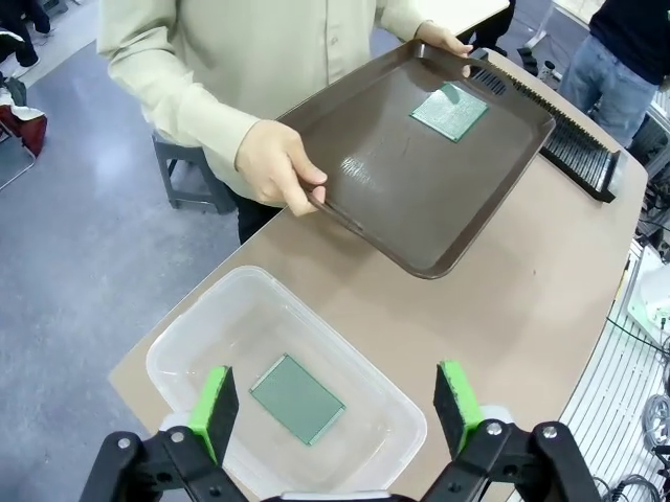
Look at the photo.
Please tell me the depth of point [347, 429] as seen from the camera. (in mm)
Roughly 499 millimeters
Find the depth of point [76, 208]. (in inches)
Roughly 61.3 inches
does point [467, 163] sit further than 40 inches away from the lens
No
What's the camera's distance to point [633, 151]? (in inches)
Roughly 66.8 inches
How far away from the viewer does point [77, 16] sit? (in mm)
Roughly 2280 millimeters
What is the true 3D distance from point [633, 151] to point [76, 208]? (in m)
Roughly 3.105 meters
